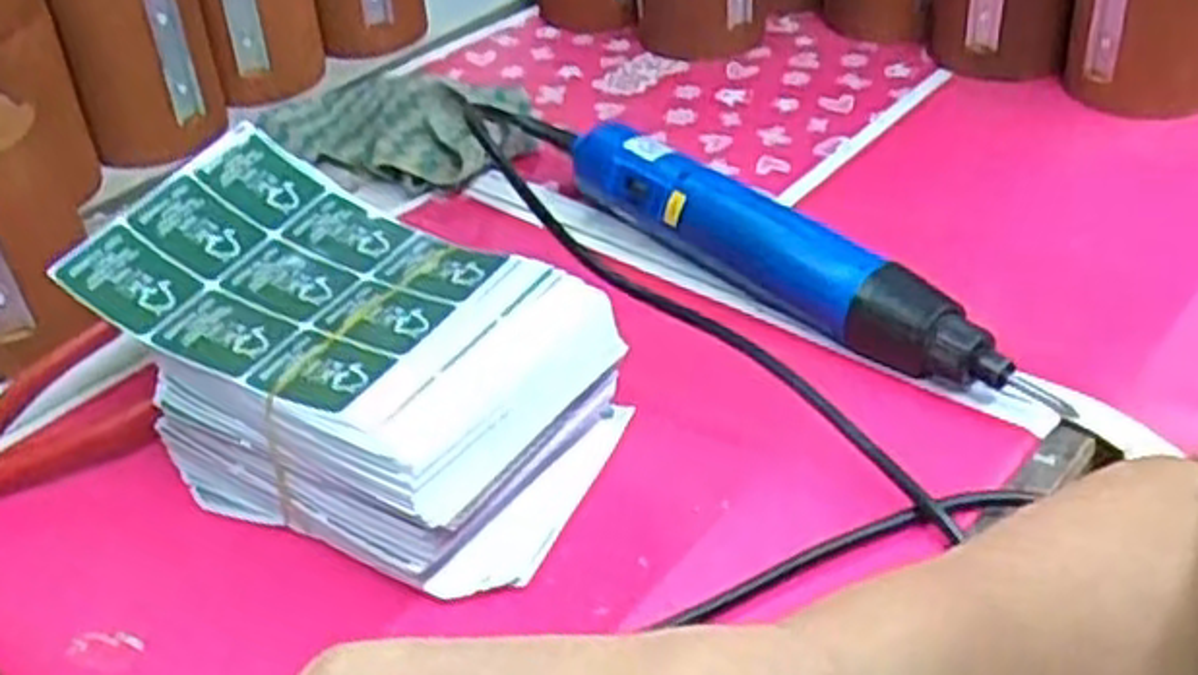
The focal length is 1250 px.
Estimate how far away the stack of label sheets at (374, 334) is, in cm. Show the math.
Edges: (63, 257), (583, 497)
Real span across the view ≈ 21.1 cm
Span in pixels = √((583 - 63)² + (497 - 257)²) = 573 px
Depth = focal length · real span / span in pixels = 1250 · 21.1 / 573 = 46.0 cm
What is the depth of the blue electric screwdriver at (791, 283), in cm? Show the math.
Edges: (571, 149), (1078, 414)
Real span across the view ≈ 24.8 cm
Span in pixels = √((1078 - 571)² + (414 - 149)²) = 572 px
Depth = focal length · real span / span in pixels = 1250 · 24.8 / 572 = 54.2 cm
